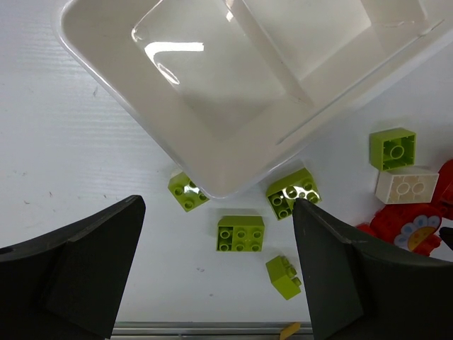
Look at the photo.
Operator: If the goal is to move the gripper toward the beige brick seen at [407, 185], is the correct sideways direction left or right?
Robot: right
Operator: From the camera's view, is the upturned lime brick seen at [392, 148] positioned to the right of the gripper?
Robot: yes
Operator: Looking at this image, if the gripper moves 10 cm forward, will the fingertips stop short of the beige brick seen at [407, 185]?
Robot: no
